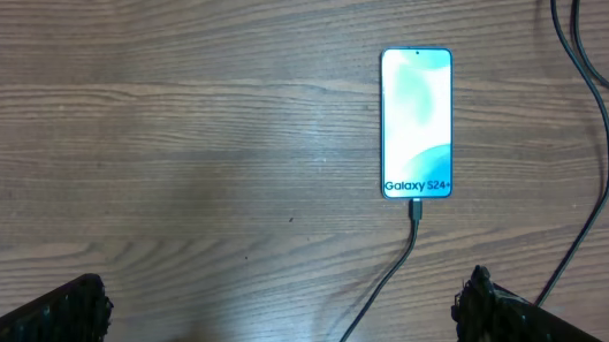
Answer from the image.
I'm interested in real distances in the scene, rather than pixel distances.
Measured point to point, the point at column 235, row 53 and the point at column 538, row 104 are 335 mm apart.
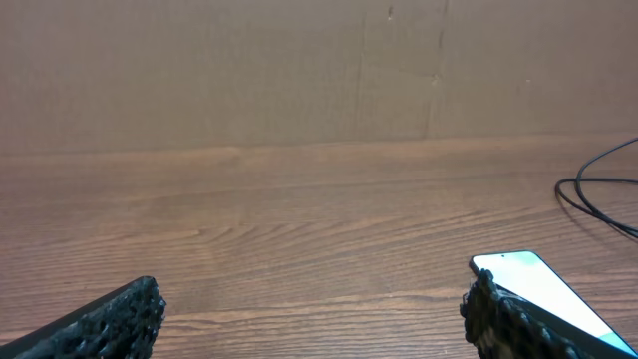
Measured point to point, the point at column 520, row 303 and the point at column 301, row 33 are 542 mm apart.
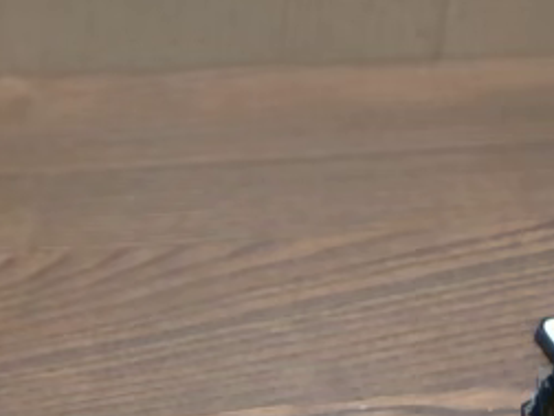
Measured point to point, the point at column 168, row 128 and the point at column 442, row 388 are 277 mm apart.
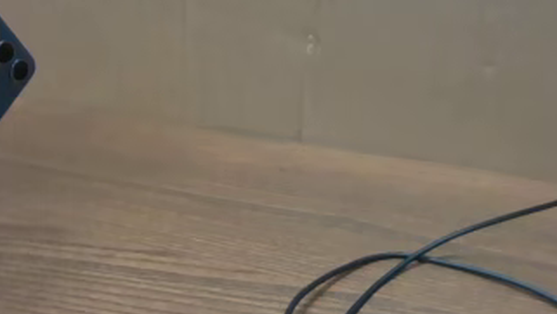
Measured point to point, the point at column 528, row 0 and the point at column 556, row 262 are 250 mm apart.
